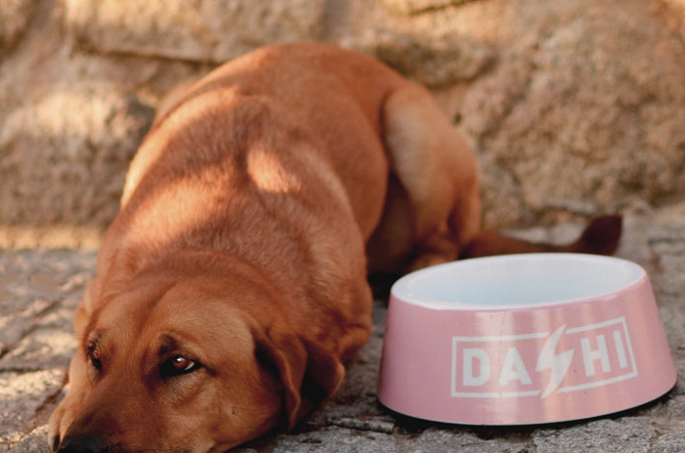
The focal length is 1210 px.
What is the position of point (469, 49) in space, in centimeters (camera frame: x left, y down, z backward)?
(-51, -71, -488)

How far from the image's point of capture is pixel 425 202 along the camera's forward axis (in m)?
4.43

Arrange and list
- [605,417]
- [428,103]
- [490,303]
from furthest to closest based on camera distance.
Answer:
[428,103], [490,303], [605,417]

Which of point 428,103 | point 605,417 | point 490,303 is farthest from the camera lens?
point 428,103

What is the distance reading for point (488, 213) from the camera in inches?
197

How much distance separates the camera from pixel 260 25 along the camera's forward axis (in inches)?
192

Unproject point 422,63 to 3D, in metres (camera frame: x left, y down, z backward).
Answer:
(-0.32, -0.66, -4.92)

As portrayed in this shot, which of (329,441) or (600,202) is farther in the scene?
(600,202)

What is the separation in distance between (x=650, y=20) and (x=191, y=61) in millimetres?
1828

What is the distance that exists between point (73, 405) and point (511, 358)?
3.65ft

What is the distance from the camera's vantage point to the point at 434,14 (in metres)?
4.91

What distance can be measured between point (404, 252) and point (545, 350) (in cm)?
165

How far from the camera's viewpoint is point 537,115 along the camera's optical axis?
4.88 m

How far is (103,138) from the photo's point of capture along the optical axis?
4.88m

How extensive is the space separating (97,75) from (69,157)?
37 centimetres

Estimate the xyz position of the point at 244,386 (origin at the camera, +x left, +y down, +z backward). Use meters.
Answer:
(0.24, 0.39, -2.95)

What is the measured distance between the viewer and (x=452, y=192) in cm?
446

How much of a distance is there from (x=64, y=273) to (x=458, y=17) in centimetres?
187

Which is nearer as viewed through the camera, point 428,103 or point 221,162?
point 221,162

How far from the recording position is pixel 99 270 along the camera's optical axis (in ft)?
11.9

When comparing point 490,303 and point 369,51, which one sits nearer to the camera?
point 490,303

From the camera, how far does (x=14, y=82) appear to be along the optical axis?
16.4 feet

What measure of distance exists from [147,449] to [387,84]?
86.7 inches
